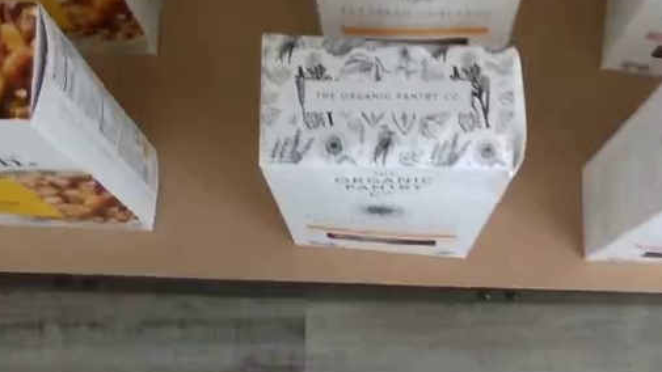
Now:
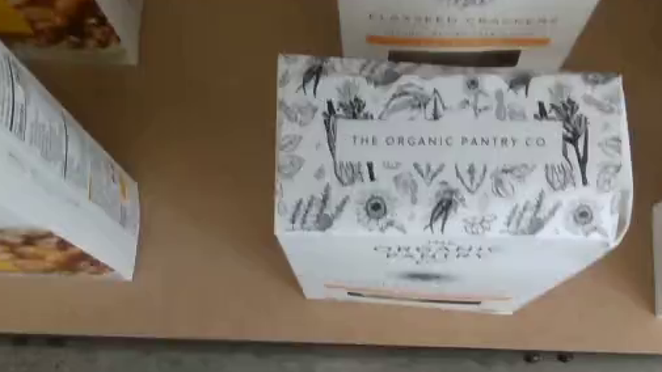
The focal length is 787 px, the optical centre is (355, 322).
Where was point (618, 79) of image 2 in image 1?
[512, 49]
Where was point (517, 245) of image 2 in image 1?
[442, 176]
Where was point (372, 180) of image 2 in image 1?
[331, 125]
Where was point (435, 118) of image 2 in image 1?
[377, 79]
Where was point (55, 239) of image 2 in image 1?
[93, 182]
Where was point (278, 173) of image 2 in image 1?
[262, 120]
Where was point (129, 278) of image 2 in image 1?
[149, 228]
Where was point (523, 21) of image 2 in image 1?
[465, 12]
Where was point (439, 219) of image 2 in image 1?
[381, 154]
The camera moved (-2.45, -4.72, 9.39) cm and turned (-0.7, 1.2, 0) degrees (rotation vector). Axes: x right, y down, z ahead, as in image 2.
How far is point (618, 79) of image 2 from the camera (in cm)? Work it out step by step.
Match in image 1: (512, 49)
Lens distortion: small
With the camera's turn undone = (512, 49) rotated by (0.7, -1.2, 0) degrees = (496, 39)
Parallax in x = 496 - 618 = -122 px
Pixels from centre = 496 - 355 = 141 px
Depth = (focal length * move right - pixels from centre * move ahead) / parallax = (787 * (-2.45) - 141 * 9.39) / (-122) = (-1928.15 - 1323.99) / (-122) = -3252.14 / (-122) = 26.7 cm
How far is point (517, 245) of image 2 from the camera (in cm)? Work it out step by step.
Match in image 1: (442, 176)
Lens distortion: small
With the camera's turn undone = (442, 176) rotated by (0.7, -1.2, 0) degrees = (426, 166)
Parallax in x = 426 - 517 = -91 px
Pixels from centre = 426 - 355 = 71 px
Depth = (focal length * move right - pixels from centre * move ahead) / parallax = (787 * (-2.45) - 71 * 9.39) / (-91) = (-1928.15 - 666.69) / (-91) = -2594.84 / (-91) = 28.5 cm
